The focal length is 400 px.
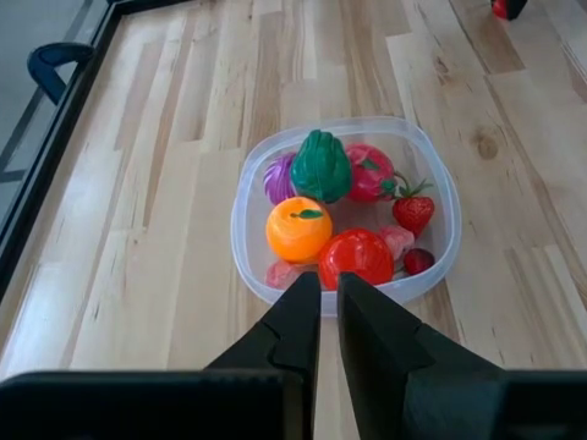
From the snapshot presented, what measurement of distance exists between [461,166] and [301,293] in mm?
319

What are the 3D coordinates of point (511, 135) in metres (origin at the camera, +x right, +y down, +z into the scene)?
(0.206, -0.080, 0.370)

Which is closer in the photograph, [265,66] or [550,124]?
[550,124]

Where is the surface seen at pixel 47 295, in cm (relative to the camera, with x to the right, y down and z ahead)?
(-23.2, 7.1, 37.3)

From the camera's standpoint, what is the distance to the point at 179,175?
1.409 feet

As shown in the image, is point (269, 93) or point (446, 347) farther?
point (269, 93)

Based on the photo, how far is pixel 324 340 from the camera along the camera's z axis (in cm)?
29.9

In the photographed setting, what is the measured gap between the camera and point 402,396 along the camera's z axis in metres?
0.060

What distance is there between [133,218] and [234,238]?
11.9 cm

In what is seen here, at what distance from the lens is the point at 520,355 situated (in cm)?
26.4

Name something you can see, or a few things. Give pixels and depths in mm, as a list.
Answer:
- strawberry (412, 212): 299 mm

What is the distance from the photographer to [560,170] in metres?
0.338

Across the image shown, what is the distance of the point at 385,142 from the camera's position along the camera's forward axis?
0.397 meters

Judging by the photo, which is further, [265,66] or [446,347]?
[265,66]

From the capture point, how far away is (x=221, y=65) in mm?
532

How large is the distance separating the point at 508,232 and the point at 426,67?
0.228 meters

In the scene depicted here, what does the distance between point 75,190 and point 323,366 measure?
1.125 ft

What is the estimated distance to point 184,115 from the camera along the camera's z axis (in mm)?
487
